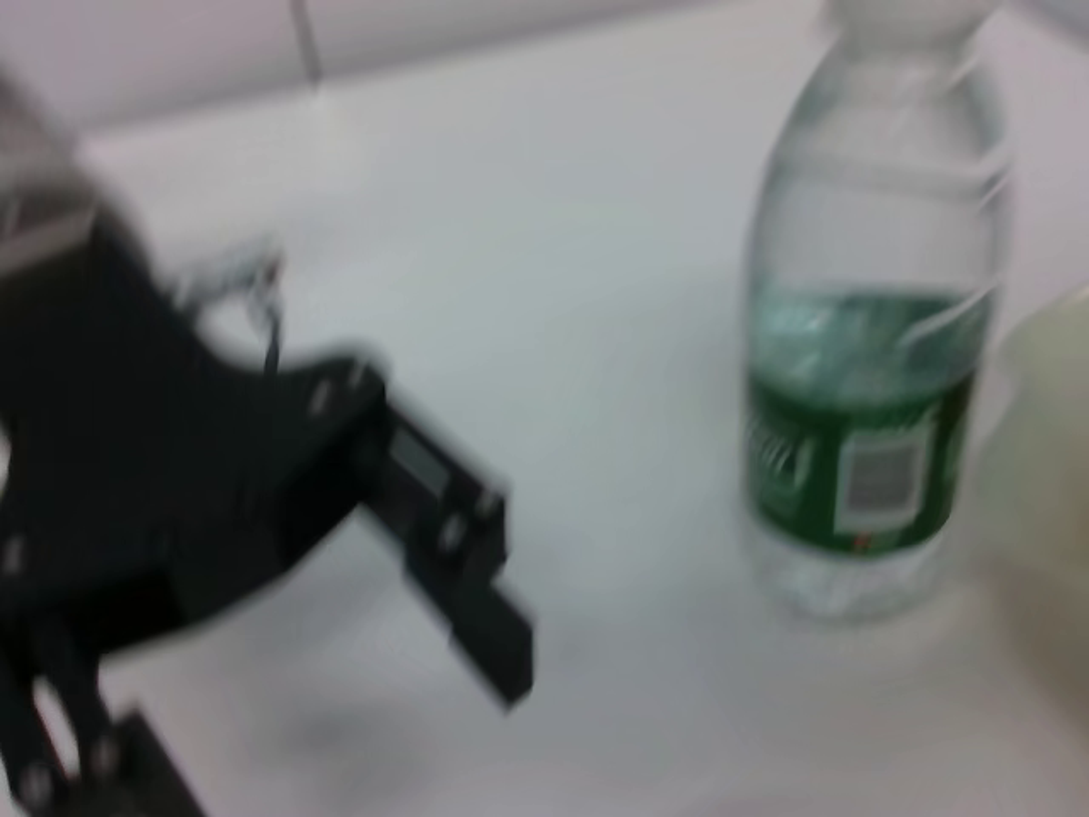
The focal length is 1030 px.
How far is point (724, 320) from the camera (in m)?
0.418
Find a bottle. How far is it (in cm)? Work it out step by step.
Position in the image: (882, 217)
Opposite edges: (750, 294), (988, 317)
Span in pixels = sqrt((988 - 750)**2 + (317 - 294)**2) = 239 px
True span ~ 5.5 cm
Distance from the camera = focal length * true span / span in pixels = 1030 * 5.5 / 239 = 23.7 cm
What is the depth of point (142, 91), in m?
0.637
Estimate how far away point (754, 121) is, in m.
0.544
